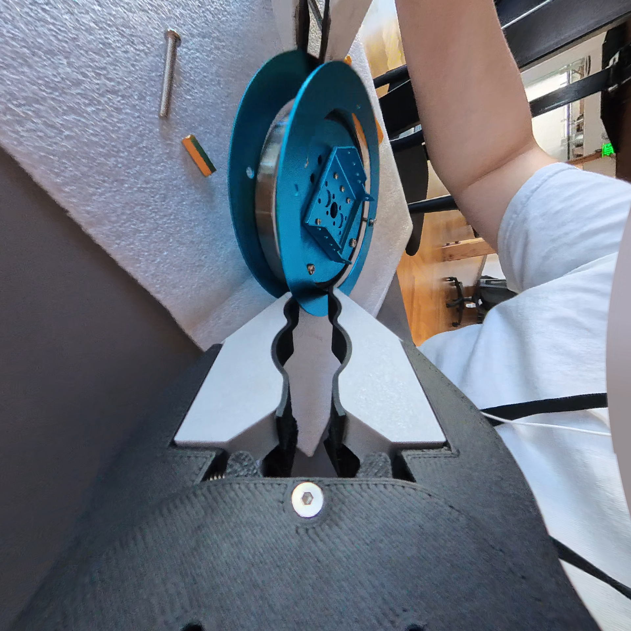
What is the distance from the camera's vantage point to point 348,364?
8.6 cm

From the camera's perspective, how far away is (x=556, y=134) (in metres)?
4.479

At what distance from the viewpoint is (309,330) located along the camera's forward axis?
6.93 inches

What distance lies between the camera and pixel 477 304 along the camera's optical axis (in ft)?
10.931

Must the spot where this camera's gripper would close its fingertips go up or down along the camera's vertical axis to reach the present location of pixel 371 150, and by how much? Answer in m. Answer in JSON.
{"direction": "up", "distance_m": 0.095}

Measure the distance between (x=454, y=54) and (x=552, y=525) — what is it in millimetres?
401

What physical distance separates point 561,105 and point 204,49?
1630mm

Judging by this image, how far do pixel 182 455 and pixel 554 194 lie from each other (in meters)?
0.387

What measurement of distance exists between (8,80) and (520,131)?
39.1cm

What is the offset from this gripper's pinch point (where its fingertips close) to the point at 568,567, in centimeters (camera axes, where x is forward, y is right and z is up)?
(3.1, 17.6, -18.9)

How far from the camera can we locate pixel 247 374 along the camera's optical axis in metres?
0.083

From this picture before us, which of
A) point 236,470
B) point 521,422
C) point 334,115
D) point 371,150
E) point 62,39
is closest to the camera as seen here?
point 236,470

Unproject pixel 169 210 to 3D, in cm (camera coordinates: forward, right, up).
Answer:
(11.0, -6.1, 4.4)

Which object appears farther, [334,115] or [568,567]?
[568,567]

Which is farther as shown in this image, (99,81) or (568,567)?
(568,567)

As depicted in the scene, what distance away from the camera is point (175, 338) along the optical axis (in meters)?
0.111

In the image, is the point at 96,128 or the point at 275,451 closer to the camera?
the point at 96,128

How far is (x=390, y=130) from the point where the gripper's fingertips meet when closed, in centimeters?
60.1

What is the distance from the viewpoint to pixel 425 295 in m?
2.754

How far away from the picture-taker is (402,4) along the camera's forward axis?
233mm

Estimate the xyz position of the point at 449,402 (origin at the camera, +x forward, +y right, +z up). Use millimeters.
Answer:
(73, 37, -24)

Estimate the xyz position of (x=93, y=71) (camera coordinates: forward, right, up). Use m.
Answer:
(0.093, -0.078, 0.085)

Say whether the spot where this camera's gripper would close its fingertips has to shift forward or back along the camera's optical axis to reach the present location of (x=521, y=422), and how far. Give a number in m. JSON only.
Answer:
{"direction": "forward", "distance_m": 0.083}

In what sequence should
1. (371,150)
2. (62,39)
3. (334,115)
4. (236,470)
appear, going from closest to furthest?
(236,470) < (62,39) < (334,115) < (371,150)

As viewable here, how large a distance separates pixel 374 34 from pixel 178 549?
9.935ft

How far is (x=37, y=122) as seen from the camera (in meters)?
0.082

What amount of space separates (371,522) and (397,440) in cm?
2.0
